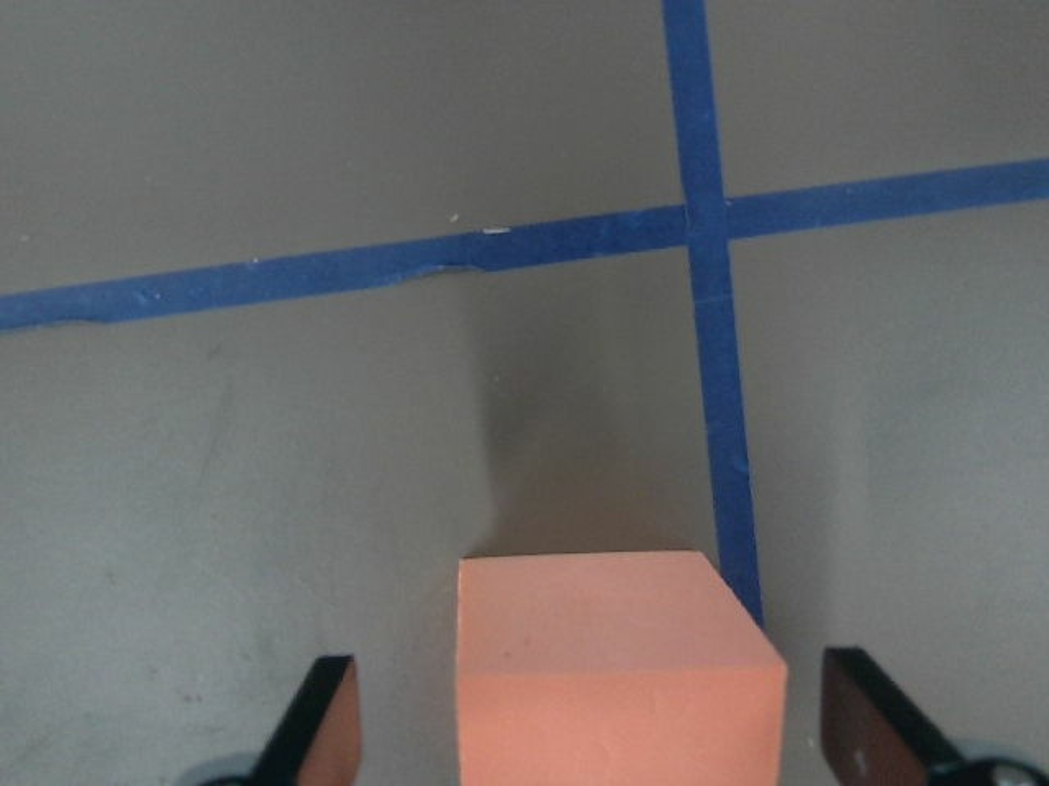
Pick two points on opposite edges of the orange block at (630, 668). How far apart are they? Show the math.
Actual size ~ 5.8 cm
Endpoints: (458, 668), (785, 668)
Size in the image = 785 - 458 = 327 px
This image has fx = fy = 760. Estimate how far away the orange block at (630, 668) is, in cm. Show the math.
Distance from the camera = focal length * actual size / size in the image = 760 * 5.8 / 327 = 13.5 cm
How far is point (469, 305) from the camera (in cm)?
18.0
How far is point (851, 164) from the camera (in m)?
0.18
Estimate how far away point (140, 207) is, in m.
0.17
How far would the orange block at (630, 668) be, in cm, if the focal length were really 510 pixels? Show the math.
Distance from the camera = focal length * actual size / size in the image = 510 * 5.8 / 327 = 9.0 cm
